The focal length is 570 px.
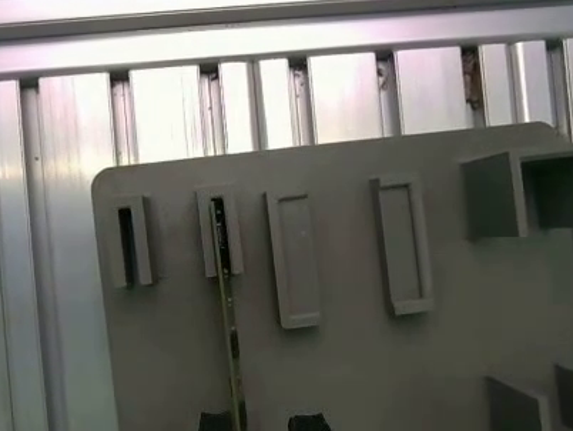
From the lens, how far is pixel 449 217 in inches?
9.99

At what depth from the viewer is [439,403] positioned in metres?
0.251

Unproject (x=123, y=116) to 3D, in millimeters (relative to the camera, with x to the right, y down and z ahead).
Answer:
(-73, -44, 247)

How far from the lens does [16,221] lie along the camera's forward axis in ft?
0.771

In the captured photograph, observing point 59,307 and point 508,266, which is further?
point 508,266

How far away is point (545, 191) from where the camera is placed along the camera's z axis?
0.831 feet

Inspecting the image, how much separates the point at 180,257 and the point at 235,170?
0.044 metres

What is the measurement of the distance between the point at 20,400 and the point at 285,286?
0.126 meters

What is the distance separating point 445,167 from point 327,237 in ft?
0.199

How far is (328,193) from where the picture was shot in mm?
245

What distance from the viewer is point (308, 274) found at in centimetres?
23.5

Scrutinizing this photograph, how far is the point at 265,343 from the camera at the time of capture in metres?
0.240

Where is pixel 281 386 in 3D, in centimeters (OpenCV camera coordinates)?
(-0.2, 7.3, 24.1)

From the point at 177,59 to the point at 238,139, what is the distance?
45 mm

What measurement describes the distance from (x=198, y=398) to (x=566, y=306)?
167 millimetres

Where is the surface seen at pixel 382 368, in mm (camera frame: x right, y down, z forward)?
(41, 66, 247)

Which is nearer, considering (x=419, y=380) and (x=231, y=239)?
(x=231, y=239)

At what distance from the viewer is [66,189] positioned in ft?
0.782

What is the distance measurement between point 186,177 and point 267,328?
7.3 cm

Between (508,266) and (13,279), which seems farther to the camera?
(508,266)

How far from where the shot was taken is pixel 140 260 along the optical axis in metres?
0.214
